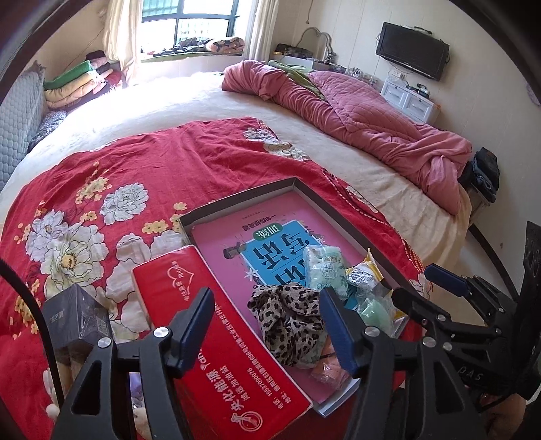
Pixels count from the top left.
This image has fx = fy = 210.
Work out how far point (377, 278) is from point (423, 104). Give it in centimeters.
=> ~194.9 cm.
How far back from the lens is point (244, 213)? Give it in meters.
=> ~0.331 m.
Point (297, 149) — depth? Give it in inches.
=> ~20.6 in.
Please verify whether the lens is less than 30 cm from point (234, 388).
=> Yes.
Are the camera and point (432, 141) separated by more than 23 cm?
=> Yes.
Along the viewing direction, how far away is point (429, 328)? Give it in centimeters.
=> ~10.2 cm.
